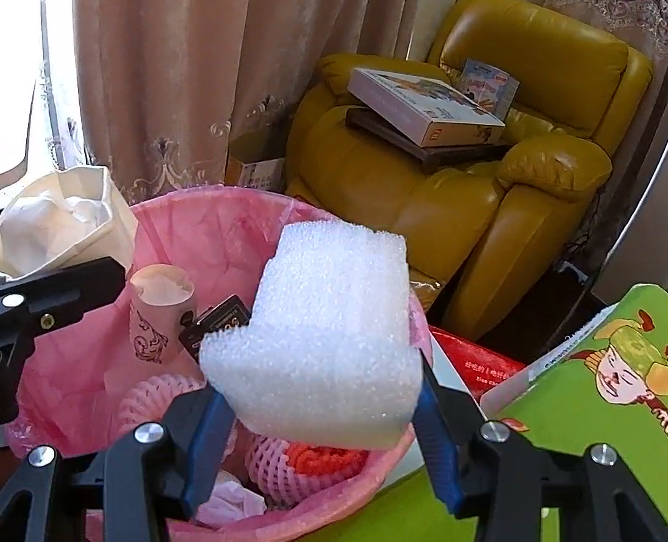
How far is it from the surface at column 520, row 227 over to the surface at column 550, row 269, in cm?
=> 105.3 cm.
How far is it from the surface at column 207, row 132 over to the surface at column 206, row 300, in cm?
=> 89.0 cm.
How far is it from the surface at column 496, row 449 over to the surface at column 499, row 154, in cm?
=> 119.5 cm.
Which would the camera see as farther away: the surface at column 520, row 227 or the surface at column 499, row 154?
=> The surface at column 499, row 154.
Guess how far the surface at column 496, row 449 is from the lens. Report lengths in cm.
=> 6.9 cm.
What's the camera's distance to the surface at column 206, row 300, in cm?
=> 32.3 cm.
